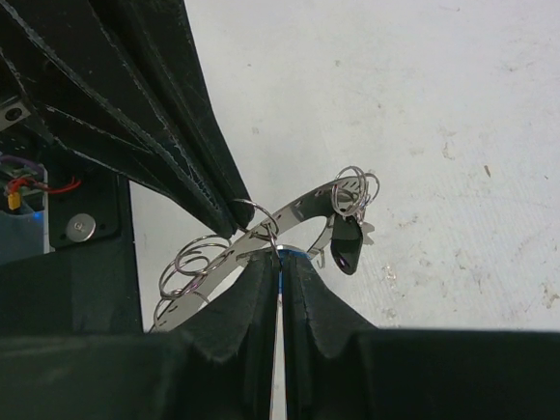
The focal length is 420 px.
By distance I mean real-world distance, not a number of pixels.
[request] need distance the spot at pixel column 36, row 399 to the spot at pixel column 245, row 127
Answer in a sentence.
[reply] Measured in 3D, the distance from the spot at pixel column 36, row 399 to the spot at pixel column 245, row 127 is 16.6 inches.
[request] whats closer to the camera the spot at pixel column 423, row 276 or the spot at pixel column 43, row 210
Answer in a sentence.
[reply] In the comparison between the spot at pixel column 423, row 276 and the spot at pixel column 43, row 210, the closer to the camera is the spot at pixel column 423, row 276.
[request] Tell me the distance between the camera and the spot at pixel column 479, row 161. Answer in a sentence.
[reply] The range from the camera to the spot at pixel column 479, row 161 is 15.7 inches.
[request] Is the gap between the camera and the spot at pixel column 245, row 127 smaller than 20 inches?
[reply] Yes
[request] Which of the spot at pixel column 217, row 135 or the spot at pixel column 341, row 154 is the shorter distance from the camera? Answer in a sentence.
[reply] Measured from the camera, the closer of the spot at pixel column 217, row 135 and the spot at pixel column 341, row 154 is the spot at pixel column 217, row 135.
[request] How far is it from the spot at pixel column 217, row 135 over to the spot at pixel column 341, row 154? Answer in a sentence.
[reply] The vector from the spot at pixel column 217, row 135 to the spot at pixel column 341, row 154 has a length of 11.5 inches.
